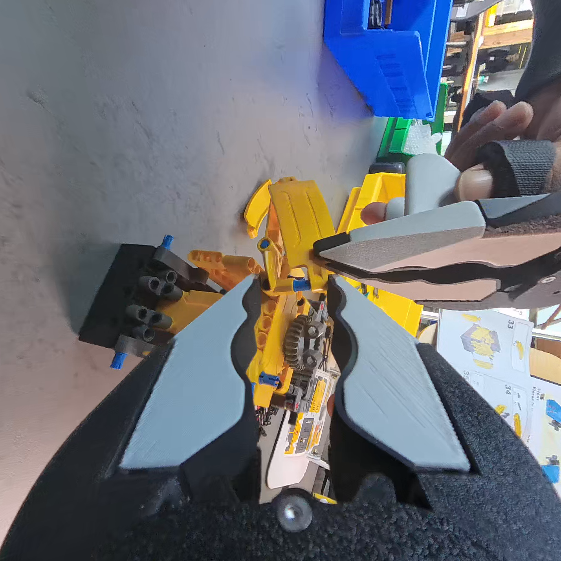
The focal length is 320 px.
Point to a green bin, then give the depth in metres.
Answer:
[394,136], 0.644 metres

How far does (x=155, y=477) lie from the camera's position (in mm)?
59

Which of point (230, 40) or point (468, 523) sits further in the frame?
point (230, 40)

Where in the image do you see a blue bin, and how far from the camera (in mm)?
(390, 33), 331 mm

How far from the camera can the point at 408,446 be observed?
62 millimetres

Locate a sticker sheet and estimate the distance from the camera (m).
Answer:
(300, 433), 0.443 m

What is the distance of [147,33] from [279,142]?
0.15m

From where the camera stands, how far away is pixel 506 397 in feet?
1.23

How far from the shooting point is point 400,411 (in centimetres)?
7.0

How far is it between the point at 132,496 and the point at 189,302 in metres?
0.12

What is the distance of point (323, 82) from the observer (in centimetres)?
39.2

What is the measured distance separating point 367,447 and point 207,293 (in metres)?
0.12

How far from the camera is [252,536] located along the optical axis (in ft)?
0.15

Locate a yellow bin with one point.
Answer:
(382, 193)

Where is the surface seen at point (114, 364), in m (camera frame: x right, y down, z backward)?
(-0.079, 0.041, -0.153)

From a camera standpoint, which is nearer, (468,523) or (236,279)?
(468,523)

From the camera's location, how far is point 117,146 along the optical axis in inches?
6.98

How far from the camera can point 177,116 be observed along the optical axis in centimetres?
21.0

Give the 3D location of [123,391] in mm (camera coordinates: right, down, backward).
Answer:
(-39, 28, -78)

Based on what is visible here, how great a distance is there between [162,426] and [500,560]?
0.213 ft

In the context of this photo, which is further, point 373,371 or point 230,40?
point 230,40
